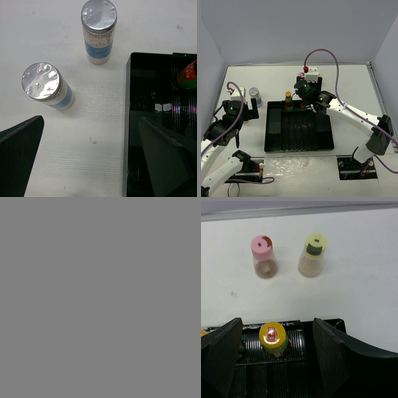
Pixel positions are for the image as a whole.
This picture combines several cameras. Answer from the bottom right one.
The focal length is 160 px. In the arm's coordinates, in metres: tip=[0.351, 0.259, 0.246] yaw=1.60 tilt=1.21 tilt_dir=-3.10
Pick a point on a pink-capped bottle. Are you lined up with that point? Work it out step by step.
Pink-capped bottle: at (263, 256)
Spot straight below the gripper: (279, 330)
Gap right in the image ≈ -0.039 m
Gap up in the image ≈ 0.177 m
Image right, in the arm's axes = (cos(yaw), sin(yaw)) = (cos(1.60), sin(1.60)) = (-0.029, 1.000)
Image up, in the arm's axes = (-sin(yaw), cos(yaw)) = (-1.000, -0.029)
Move = gap right × image right + gap up × image up = -0.039 × (-0.029, 1.000) + 0.177 × (-1.000, -0.029) = (-0.176, -0.044) m
New position = tip + move = (0.351, 0.259) + (-0.176, -0.044) = (0.175, 0.215) m
Length of the move = √((-0.176)² + (-0.044)²) = 0.181 m
Lined up (within 0.02 m)? 0.181 ≥ 0.02, so no
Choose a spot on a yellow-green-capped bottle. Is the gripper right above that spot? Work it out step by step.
Yellow-green-capped bottle: at (313, 254)
Spot straight below the gripper: (279, 330)
Gap right in the image ≈ 0.071 m
Gap up in the image ≈ 0.180 m
Image right, in the arm's axes = (cos(yaw), sin(yaw)) = (cos(1.60), sin(1.60)) = (-0.029, 1.000)
Image up, in the arm's axes = (-sin(yaw), cos(yaw)) = (-1.000, -0.029)
Move = gap right × image right + gap up × image up = 0.071 × (-0.029, 1.000) + 0.180 × (-1.000, -0.029) = (-0.182, 0.066) m
New position = tip + move = (0.351, 0.259) + (-0.182, 0.066) = (0.169, 0.325) m
Length of the move = √((-0.182)² + 0.066²) = 0.194 m
Lined up (within 0.02 m)? 0.194 ≥ 0.02, so no
